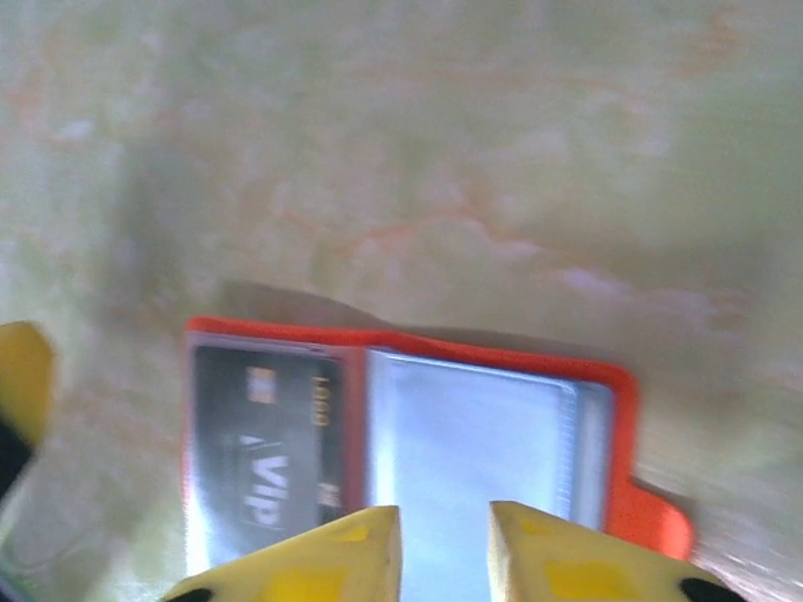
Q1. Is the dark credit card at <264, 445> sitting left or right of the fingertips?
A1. Left, that's it.

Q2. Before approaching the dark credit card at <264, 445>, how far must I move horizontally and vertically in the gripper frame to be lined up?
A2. Shift 56mm to the left and 33mm down.

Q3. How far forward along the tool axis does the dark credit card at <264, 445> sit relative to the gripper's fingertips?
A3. The dark credit card at <264, 445>: 67mm.

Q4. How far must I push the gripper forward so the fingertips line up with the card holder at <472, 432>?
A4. I'd say 46mm.

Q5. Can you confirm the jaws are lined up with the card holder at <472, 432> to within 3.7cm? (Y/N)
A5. Y.

